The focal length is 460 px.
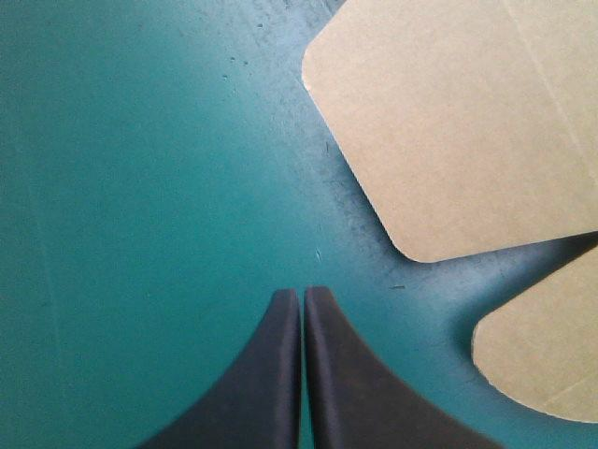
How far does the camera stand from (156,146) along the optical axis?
1.072ft

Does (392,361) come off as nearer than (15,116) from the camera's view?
Yes

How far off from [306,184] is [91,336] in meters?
0.18

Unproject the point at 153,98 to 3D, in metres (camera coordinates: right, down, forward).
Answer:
(-0.102, -0.074, 0.333)

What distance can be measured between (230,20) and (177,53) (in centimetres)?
4.5

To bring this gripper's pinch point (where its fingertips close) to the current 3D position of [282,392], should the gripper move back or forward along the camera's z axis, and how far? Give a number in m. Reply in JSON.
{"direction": "back", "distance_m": 0.047}

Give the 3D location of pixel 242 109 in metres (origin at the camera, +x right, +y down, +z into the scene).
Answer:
(-0.036, -0.063, 0.318)

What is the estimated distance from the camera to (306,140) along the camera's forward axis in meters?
0.30

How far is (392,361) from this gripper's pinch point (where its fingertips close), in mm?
174

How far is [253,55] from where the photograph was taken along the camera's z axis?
1.060 ft

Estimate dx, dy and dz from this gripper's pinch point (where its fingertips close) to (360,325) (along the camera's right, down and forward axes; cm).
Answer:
(3.8, 4.3, 15.9)

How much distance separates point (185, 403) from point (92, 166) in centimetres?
17.5

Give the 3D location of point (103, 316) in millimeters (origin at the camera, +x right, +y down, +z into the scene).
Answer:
(-129, 78, 314)

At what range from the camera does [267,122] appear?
0.31 meters

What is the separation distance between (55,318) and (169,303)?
0.276ft

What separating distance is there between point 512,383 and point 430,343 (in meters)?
0.04

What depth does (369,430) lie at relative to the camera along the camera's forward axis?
6.1 centimetres

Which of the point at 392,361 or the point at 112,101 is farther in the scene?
the point at 112,101

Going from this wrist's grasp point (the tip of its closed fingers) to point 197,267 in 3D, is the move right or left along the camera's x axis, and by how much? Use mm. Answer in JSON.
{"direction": "left", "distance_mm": 66}

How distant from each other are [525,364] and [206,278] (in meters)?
0.19

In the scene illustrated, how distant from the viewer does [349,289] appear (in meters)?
0.28

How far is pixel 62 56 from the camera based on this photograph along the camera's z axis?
1.164 ft

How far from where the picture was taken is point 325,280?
0.944 ft

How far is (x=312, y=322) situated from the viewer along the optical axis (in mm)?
97
